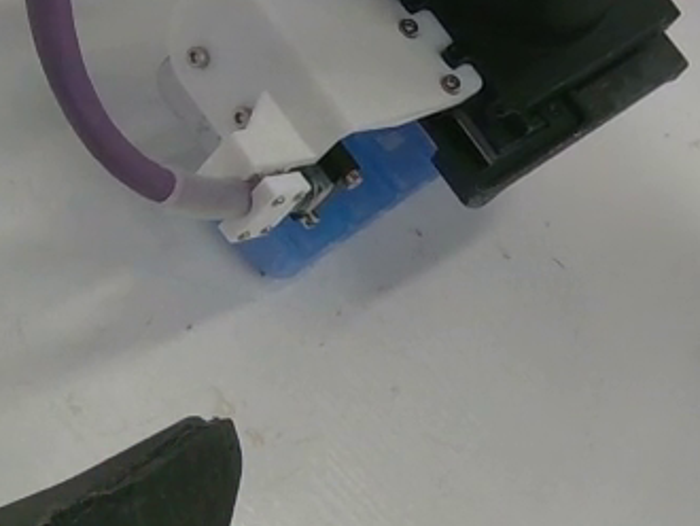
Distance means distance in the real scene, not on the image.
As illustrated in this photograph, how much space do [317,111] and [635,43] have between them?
4.54 inches

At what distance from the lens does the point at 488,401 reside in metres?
0.30

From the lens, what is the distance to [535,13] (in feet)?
0.77

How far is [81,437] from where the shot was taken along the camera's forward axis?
235 millimetres

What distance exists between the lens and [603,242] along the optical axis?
38.5 cm

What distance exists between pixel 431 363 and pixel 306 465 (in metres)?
0.07

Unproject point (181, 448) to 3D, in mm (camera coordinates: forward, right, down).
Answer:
(128, -25, 28)

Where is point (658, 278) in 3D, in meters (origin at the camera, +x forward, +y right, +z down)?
(0.391, 0.150, 0.007)

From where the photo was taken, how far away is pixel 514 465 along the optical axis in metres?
0.29

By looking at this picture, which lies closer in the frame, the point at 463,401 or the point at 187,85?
the point at 187,85

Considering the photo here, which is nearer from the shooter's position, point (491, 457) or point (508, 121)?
point (508, 121)

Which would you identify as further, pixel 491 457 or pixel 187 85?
pixel 491 457

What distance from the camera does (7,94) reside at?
283 mm

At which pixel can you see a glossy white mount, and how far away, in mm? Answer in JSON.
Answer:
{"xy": [325, 32], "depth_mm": 222}

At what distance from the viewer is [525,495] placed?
288 mm

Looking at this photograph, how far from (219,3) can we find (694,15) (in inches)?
17.66

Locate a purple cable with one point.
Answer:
[54,11]

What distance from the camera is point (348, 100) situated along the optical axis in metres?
0.21

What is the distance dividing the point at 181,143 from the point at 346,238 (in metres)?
0.07
